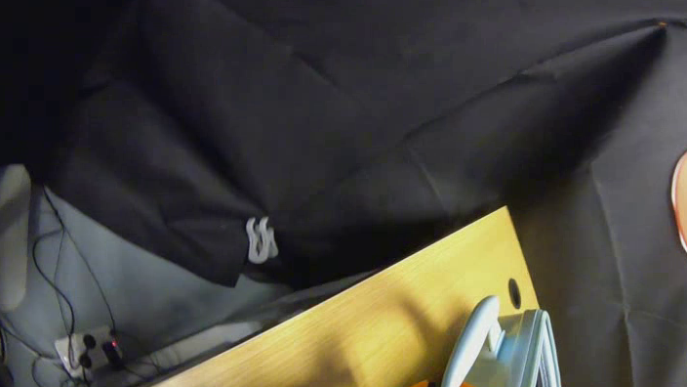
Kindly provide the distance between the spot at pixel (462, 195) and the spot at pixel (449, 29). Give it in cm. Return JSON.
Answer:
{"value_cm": 38.2}
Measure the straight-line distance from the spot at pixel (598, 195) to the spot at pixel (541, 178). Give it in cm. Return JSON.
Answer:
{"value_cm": 11.6}
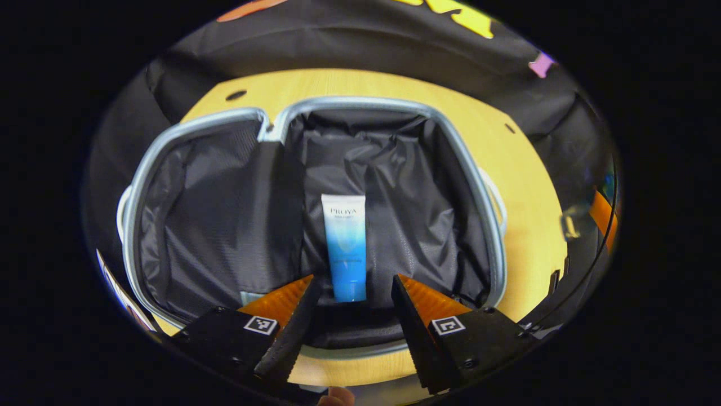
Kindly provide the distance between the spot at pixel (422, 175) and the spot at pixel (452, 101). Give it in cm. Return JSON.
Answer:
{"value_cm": 36.0}
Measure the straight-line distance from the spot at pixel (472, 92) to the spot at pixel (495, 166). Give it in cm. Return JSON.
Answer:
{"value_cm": 37.2}
